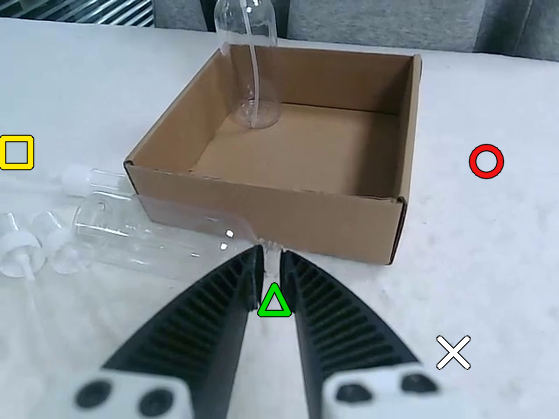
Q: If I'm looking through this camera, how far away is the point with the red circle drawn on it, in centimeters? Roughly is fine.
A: 32 cm
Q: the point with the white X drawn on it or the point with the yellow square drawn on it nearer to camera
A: the point with the white X drawn on it
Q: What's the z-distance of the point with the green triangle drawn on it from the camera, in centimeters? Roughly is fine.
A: 23 cm
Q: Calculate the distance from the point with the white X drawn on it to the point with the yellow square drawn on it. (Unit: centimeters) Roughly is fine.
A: 36 cm
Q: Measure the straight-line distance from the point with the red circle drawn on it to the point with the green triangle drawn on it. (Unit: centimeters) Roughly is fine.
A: 21 cm
